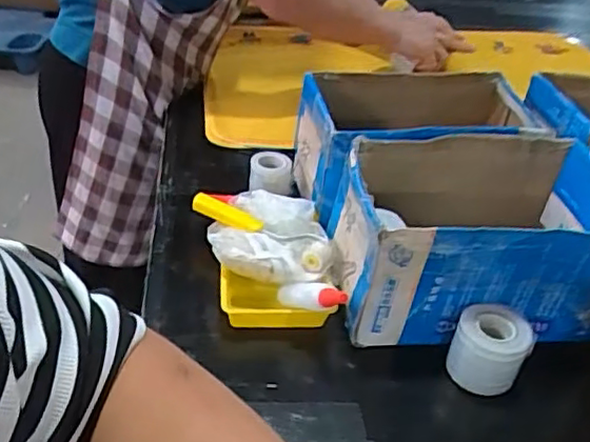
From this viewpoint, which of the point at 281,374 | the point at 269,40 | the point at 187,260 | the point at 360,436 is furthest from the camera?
the point at 269,40

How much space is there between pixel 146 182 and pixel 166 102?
0.475 feet

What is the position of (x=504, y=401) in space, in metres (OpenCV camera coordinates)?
(0.208, 0.181, 0.658)

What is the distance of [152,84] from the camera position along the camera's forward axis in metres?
1.027

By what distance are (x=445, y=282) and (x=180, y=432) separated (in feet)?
1.263

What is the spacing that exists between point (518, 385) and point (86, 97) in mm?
744

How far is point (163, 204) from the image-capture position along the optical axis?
33.19 inches

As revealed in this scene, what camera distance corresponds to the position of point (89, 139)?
1042mm

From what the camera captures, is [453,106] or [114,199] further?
[114,199]

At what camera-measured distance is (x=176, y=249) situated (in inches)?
30.14

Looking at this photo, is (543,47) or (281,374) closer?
(281,374)

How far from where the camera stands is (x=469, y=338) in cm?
62.3

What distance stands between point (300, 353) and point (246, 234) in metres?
0.142

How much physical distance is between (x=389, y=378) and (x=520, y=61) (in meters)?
0.885

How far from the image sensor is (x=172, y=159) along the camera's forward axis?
3.135 ft

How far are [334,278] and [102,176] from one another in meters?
0.542

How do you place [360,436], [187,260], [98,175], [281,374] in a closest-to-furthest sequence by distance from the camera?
1. [360,436]
2. [281,374]
3. [187,260]
4. [98,175]

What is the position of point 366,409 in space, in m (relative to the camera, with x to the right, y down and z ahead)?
(0.067, 0.180, 0.619)

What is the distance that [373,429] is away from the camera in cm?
61.7

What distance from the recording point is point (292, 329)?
691mm

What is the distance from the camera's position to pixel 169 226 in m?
0.787

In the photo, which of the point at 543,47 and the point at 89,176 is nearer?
the point at 89,176

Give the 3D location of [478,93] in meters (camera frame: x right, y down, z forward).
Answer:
(0.234, -0.162, 0.860)
